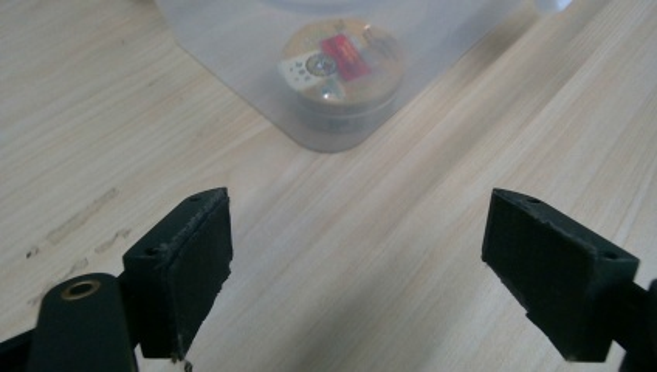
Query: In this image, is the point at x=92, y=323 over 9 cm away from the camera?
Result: no
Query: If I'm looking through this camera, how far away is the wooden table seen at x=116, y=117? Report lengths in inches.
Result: around 8.2 in
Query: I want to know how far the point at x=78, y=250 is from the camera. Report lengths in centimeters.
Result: around 16.9 cm
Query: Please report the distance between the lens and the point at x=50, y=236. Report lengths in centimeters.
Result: around 17.3 cm
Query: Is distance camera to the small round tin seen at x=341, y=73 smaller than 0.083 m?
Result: no
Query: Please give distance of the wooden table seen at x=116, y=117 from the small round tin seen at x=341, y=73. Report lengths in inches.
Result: around 5.6 in
